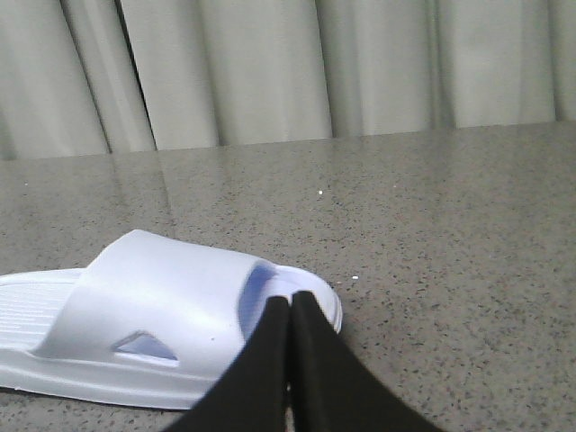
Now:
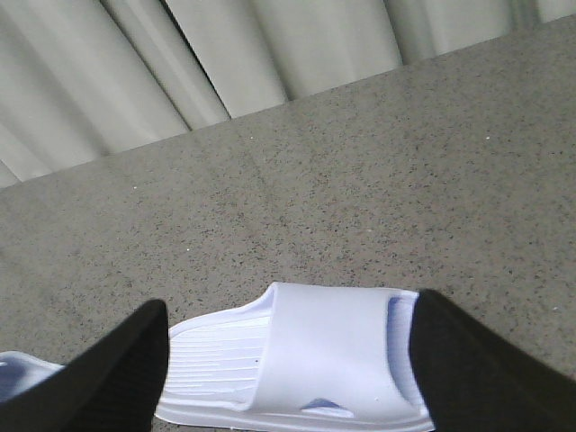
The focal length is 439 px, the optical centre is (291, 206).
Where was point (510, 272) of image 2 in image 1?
[394, 276]
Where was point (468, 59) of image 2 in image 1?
[389, 140]
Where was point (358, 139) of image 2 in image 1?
[276, 175]
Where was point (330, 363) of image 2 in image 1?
[169, 294]
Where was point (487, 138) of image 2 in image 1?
[394, 186]
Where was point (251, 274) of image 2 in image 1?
hidden
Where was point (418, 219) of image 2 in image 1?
[315, 233]
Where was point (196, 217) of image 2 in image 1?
[80, 211]
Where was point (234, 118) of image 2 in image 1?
[160, 150]
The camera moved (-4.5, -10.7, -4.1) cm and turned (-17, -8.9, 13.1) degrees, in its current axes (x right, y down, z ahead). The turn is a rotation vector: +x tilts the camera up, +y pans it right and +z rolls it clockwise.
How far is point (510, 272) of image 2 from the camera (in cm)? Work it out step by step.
Match in image 1: (394, 276)
Lens distortion: small
With the camera's turn undone = (394, 276) rotated by (17, 8.9, -13.1) degrees = (469, 111)
Parallax in y = 111 - 272 = -161 px
Pixels from centre = 111 - 206 = -95 px
Depth = (focal length * move down - pixels from centre * move ahead) / parallax = (439 * (-10.7) - (-95) * (-4.1)) / (-161) = (-4697.3 - 389.5) / (-161) = -5086.8 / (-161) = 31.6 cm
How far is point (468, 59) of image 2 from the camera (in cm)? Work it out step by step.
Match in image 1: (389, 140)
Lens distortion: small
With the camera's turn undone = (389, 140) rotated by (17, 8.9, -13.1) degrees = (441, -44)
Parallax in y = -44 - 59 = -103 px
Pixels from centre = -44 - 206 = -250 px
Depth = (focal length * move down - pixels from centre * move ahead) / parallax = (439 * (-10.7) - (-250) * (-4.1)) / (-103) = (-4697.3 - 1025) / (-103) = -5722.3 / (-103) = 55.6 cm
